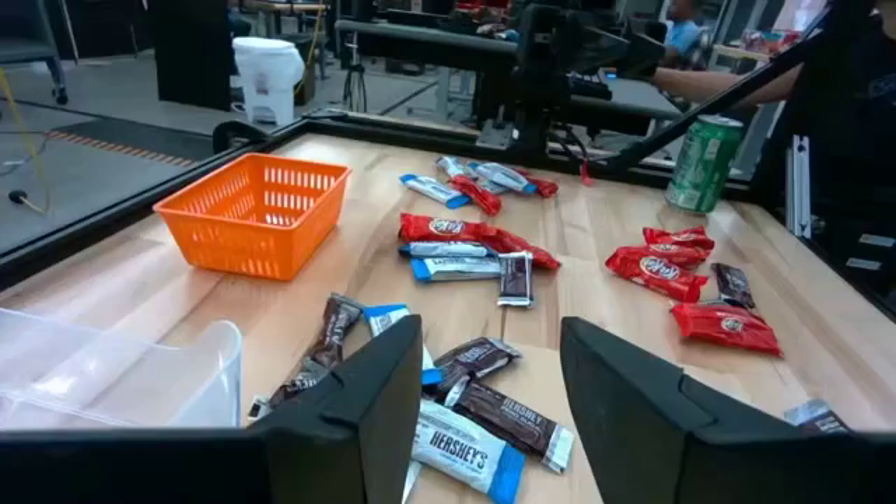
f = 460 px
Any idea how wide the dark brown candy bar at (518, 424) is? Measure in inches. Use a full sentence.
The estimated width of the dark brown candy bar at (518, 424) is 0.9 in.

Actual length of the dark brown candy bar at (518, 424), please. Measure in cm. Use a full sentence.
End to end, the dark brown candy bar at (518, 424) spans about 6.9 cm.

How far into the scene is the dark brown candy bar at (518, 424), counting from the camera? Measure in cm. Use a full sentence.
From where the picture was taken, the dark brown candy bar at (518, 424) is about 26.3 cm away.

